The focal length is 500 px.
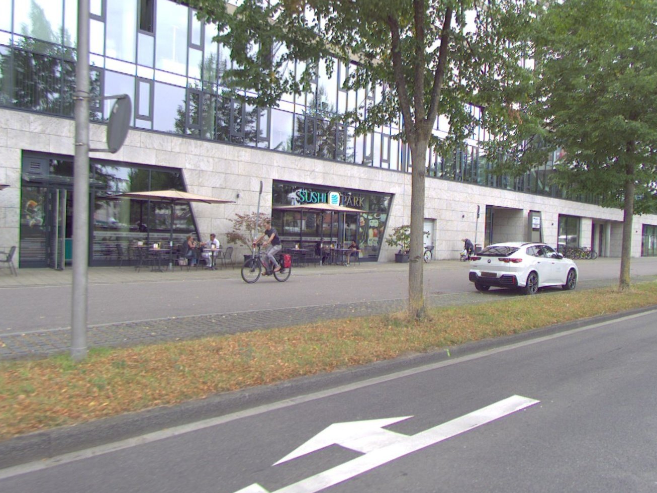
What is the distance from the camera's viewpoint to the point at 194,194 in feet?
58.1

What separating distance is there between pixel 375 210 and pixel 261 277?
12.6 meters

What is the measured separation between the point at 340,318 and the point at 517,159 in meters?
10.2

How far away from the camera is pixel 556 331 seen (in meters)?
8.69

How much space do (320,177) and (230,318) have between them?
15.6m

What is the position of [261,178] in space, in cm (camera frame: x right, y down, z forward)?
(-294, -285, 2181)

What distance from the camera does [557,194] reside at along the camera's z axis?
4110cm

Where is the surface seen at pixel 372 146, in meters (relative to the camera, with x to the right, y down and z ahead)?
(2.36, -5.14, 26.62)

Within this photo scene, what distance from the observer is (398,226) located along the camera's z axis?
27.8 m

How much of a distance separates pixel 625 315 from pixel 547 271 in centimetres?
481

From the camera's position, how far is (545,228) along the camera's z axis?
3969cm

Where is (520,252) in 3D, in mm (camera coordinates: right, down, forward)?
(5721, 166, 15031)

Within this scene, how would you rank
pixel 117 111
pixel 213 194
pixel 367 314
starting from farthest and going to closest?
pixel 213 194 → pixel 367 314 → pixel 117 111

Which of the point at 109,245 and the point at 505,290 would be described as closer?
the point at 505,290

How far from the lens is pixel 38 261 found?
16.3m

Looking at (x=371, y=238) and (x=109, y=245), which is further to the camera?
(x=371, y=238)

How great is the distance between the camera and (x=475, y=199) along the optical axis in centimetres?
3294

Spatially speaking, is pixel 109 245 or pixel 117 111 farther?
pixel 109 245

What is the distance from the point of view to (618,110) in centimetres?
1482

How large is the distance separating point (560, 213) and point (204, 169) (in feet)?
105

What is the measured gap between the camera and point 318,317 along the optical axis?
8805 millimetres

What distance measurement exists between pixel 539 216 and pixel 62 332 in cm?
3577

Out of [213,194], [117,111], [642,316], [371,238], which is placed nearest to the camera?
[117,111]
